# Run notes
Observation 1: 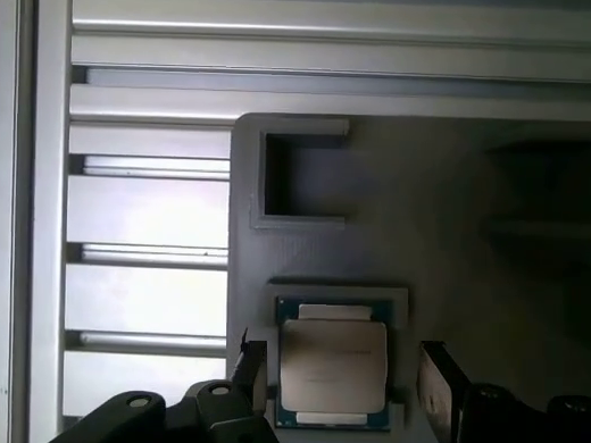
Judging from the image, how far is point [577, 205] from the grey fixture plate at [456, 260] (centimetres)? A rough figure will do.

5

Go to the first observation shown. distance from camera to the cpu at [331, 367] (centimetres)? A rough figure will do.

18

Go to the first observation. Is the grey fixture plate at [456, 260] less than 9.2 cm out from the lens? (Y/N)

N

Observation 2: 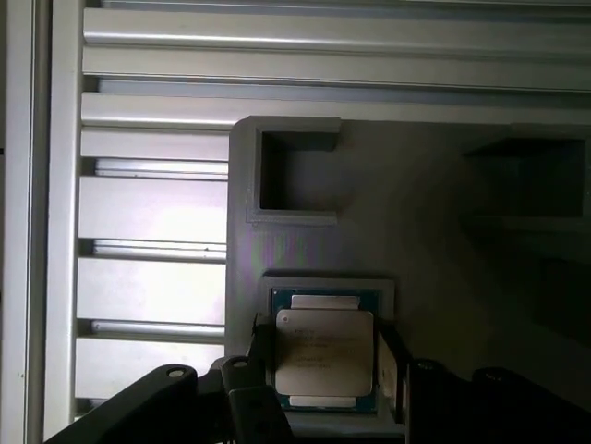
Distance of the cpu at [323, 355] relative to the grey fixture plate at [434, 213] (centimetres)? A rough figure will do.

8

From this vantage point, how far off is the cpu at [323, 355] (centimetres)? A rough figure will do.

16

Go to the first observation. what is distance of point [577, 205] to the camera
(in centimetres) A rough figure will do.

17

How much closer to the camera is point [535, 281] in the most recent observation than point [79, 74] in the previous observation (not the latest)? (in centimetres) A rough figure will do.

3

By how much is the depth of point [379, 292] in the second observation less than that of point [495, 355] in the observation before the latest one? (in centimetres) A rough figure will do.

3

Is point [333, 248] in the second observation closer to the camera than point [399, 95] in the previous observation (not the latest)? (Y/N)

Y

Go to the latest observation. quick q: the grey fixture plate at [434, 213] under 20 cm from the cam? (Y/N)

Y

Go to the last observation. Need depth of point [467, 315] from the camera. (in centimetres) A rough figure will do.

17

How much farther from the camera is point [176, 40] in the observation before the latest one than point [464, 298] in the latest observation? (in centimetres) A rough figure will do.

3

